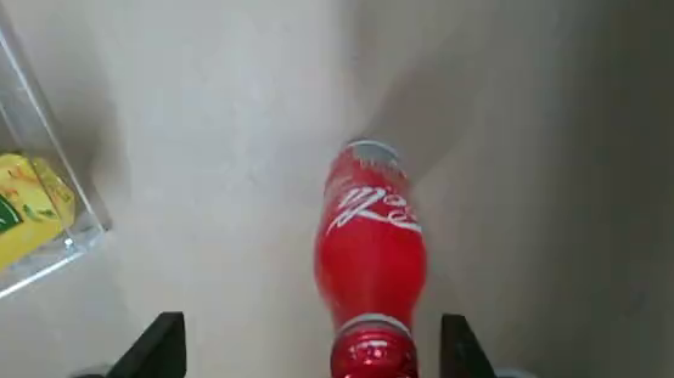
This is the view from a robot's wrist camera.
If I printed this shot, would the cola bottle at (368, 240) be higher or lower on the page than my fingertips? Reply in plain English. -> In the shot, the cola bottle at (368, 240) appears higher than the fingertips.
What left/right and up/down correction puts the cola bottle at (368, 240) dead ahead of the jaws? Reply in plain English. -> Along its own axes, the gripper should go toward the cola bottle at (368, 240) by 0.7 inches to the right and 0.7 inches up.
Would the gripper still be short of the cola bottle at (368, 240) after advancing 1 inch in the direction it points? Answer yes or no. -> Yes.
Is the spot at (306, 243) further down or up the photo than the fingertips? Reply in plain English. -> The spot at (306, 243) is further up in the photo.
